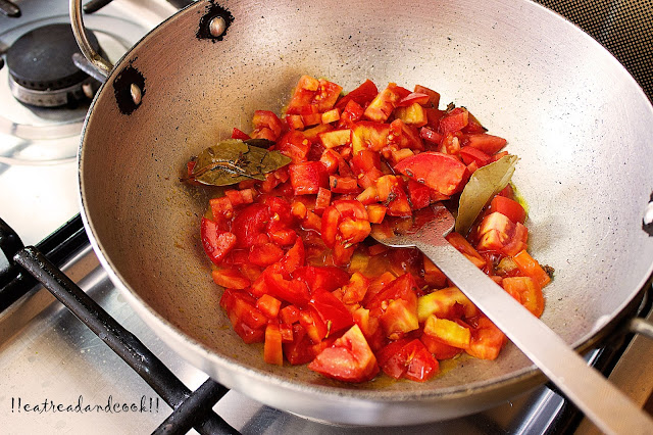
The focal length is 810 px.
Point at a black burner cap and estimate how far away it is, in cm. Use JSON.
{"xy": [47, 58], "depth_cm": 47.1}
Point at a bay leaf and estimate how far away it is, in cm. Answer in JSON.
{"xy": [235, 163], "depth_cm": 41.0}
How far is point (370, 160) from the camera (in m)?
0.416
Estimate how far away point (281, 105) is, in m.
0.453
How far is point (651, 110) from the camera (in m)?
0.369
